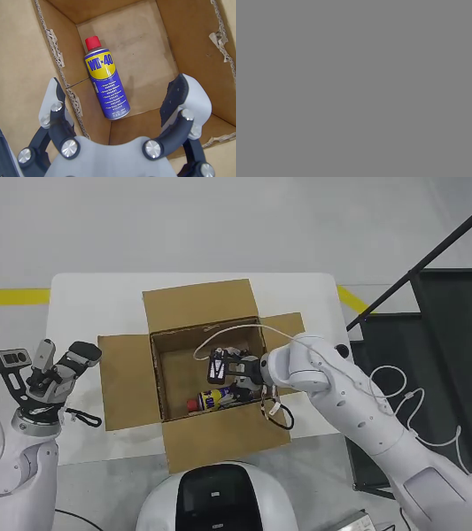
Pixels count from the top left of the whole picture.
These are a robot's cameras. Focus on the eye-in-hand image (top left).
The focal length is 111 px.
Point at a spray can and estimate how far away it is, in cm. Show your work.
Location: (106, 79)
Edges: (90, 37), (119, 118)
Apparent span = √((119 − 90)² + (118 − 37)²) = 86 px
True span ≈ 19.5 cm
Depth = focal length × true span ÷ apparent span = 111 × 19.5 ÷ 86 = 25.2 cm
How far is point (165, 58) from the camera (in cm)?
28.9
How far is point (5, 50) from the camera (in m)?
0.147
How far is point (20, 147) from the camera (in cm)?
15.7
